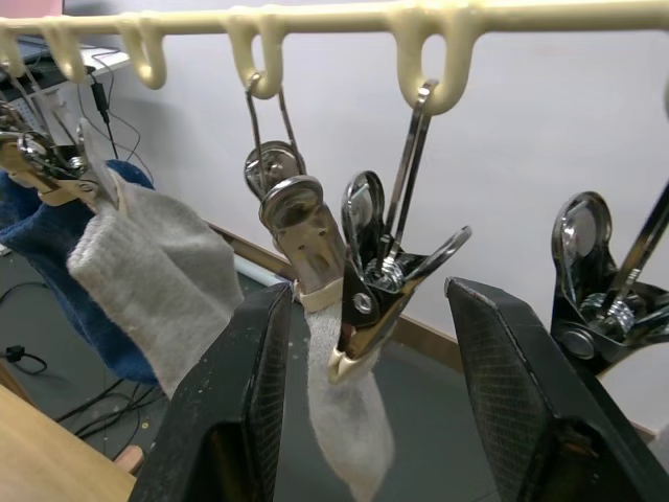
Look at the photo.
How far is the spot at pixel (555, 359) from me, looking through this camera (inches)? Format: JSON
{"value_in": 2.6}
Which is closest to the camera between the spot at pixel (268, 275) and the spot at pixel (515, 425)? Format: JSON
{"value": "spot at pixel (515, 425)"}
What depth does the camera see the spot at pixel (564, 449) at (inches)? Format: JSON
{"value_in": 2.4}
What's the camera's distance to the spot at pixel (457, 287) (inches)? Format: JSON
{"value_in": 3.9}
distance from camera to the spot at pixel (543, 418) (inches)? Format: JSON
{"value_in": 2.4}
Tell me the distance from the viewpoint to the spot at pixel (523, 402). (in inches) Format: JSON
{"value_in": 2.6}
